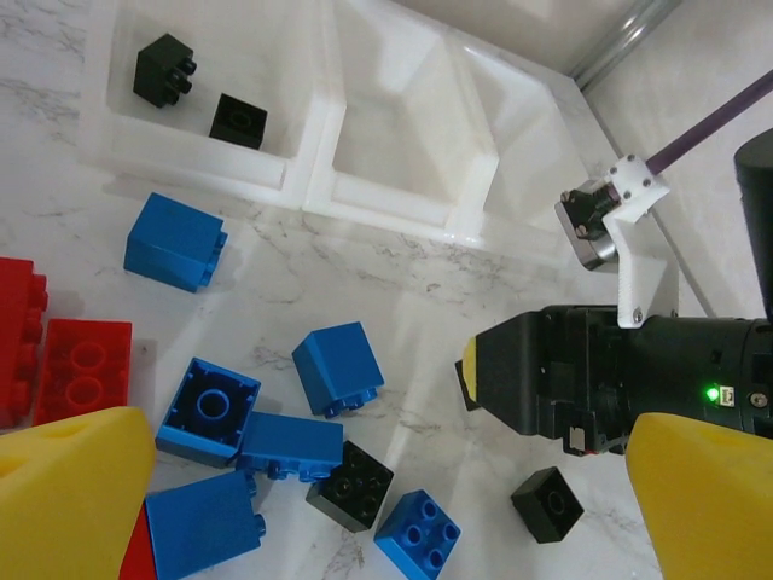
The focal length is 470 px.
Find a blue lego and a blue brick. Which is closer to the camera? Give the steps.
Blue lego: at (175, 242), depth ≈ 23.6 cm
Blue brick: at (205, 422), depth ≈ 19.6 cm
Depths: 19.6 < 23.6
Closer: blue brick
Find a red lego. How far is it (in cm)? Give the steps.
Position in the image: (22, 289)
Edges: (24, 260), (24, 417)
Span in pixels = 417 - 260 = 157 px
Real span ≈ 6.4 cm
Distance from the camera = focal length * real span / span in pixels = 470 * 6.4 / 157 = 19.2 cm
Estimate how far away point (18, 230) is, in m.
0.231
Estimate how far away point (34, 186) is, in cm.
24.5
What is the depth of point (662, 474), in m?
0.086
